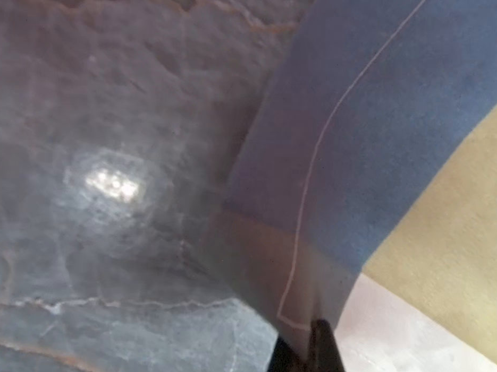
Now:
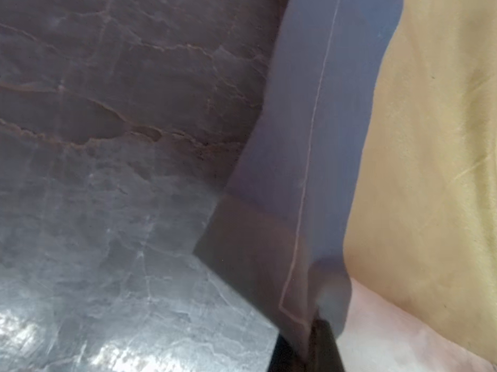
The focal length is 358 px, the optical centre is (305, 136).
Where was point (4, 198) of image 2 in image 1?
out of view
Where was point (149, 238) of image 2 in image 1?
[180, 162]
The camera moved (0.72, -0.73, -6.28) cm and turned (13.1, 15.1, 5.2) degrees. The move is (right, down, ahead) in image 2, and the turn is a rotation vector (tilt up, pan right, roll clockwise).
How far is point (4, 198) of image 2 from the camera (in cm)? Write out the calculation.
In image 1: out of view, so can't triangulate
Estimated depth ≈ 12.4 cm
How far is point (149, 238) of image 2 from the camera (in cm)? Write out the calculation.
In image 1: (180, 162)
Lens distortion: small, but non-square pixels can throw off triangulation
Estimated depth ≈ 14.2 cm
